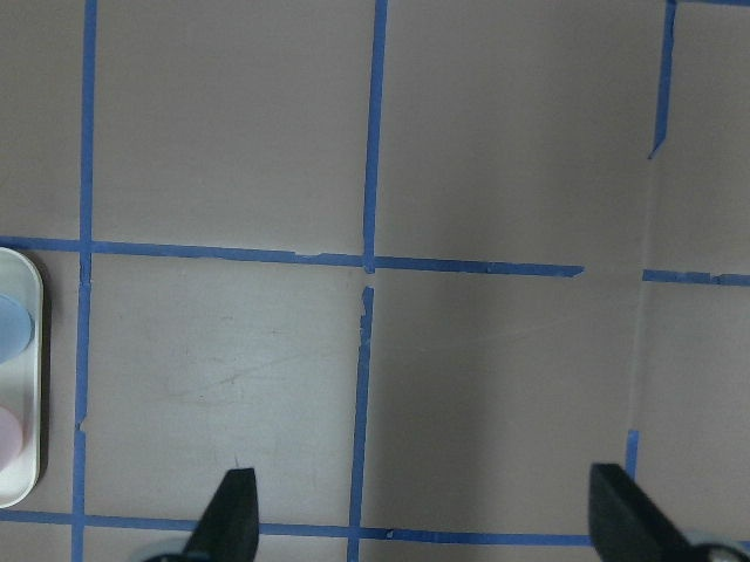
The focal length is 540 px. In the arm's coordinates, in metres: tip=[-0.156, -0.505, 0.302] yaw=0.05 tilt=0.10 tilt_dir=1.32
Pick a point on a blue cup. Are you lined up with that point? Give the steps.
Blue cup: pixel (16, 327)
Where the gripper would land: (385, 344)
Error right in the picture ≈ -0.300 m
Error up in the picture ≈ 0.023 m
Picture right, in the arm's axes = (cos(yaw), sin(yaw)) = (cos(0.05), sin(0.05)) = (0.999, 0.050)
Picture up, in the arm's axes = (-sin(yaw), cos(yaw)) = (-0.050, 0.999)
Move = error right × picture right + error up × picture up = -0.300 × (0.999, 0.050) + 0.023 × (-0.050, 0.999) = (-0.301, 0.008) m
New position = tip + move = (-0.156, -0.505) + (-0.301, 0.008) = (-0.457, -0.497) m
Length of the move = √((-0.301)² + 0.008²) = 0.301 m
Lined up (within 0.02 m)? 0.301 ≥ 0.02, so no
